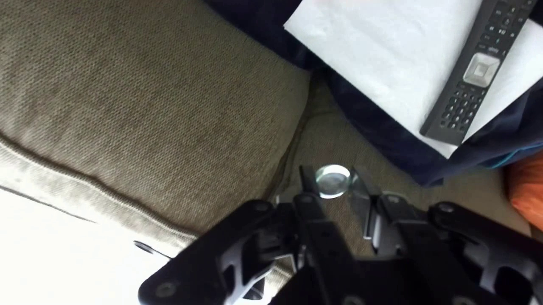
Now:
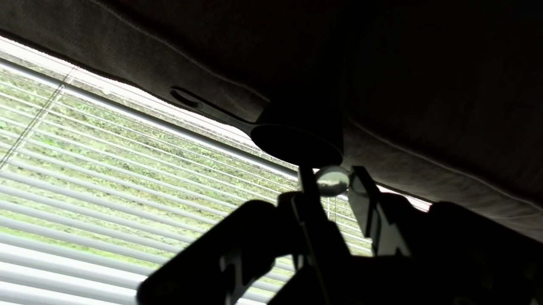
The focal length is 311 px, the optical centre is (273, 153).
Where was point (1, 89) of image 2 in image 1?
out of view
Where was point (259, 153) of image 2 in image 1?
hidden
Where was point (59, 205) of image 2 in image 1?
out of view
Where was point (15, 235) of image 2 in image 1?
out of view
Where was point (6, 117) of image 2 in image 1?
out of view
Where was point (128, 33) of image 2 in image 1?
[106, 200]
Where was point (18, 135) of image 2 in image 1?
out of view
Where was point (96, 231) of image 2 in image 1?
out of view
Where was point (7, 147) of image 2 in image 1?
out of view
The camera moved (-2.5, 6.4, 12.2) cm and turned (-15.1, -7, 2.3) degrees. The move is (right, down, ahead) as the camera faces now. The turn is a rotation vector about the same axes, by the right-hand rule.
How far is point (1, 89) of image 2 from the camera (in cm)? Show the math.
Match in image 1: out of view, so can't triangulate
Depth ≈ 46.0 cm
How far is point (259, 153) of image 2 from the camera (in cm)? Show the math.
Match in image 1: hidden, so can't triangulate
Depth ≈ 62.2 cm
